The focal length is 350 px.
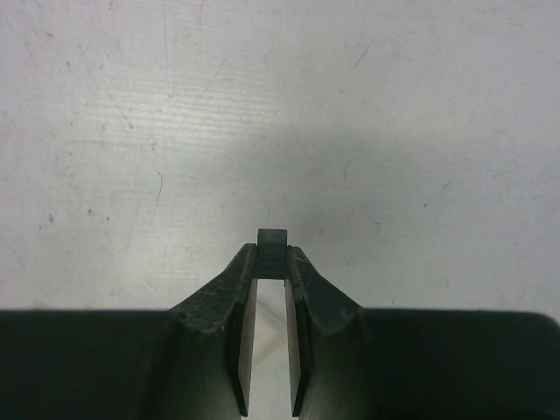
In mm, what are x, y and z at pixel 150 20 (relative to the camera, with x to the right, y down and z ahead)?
(-72, -106, 192)

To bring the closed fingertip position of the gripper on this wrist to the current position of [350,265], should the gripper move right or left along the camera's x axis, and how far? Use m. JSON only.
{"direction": "right", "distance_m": 0.051}

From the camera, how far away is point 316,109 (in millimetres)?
208

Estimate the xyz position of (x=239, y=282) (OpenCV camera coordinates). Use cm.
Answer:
(-1.1, 2.1, 9.8)

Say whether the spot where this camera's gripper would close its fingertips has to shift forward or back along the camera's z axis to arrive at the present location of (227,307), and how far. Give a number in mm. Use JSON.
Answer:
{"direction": "back", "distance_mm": 70}

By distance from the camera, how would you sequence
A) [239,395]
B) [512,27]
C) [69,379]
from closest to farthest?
[69,379] → [239,395] → [512,27]

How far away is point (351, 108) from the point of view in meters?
0.210

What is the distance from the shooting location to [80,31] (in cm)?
19.0

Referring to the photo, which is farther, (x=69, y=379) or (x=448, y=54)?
(x=448, y=54)

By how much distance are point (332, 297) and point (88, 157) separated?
179mm

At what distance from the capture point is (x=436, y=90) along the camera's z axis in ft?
0.694

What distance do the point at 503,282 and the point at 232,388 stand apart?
0.789ft

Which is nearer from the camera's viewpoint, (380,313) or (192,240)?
(380,313)

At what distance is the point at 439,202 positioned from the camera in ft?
0.738

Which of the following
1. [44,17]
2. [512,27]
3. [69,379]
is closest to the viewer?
[69,379]

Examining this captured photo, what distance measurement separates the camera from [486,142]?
22.0cm

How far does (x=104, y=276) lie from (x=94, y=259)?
0.013m

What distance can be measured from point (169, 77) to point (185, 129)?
3.1 cm

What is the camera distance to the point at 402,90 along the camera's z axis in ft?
0.689

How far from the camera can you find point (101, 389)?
0.095 feet

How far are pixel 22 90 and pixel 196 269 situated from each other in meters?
0.144

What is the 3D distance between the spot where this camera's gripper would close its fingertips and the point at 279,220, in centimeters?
7.1

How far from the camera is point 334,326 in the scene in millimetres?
40

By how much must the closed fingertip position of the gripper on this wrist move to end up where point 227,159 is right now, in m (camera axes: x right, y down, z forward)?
(-0.028, -0.049, 0.060)

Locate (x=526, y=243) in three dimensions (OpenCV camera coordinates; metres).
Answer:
(0.171, 0.024, 0.235)

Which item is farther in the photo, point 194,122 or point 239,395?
point 194,122

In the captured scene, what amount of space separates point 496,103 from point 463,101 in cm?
2.2
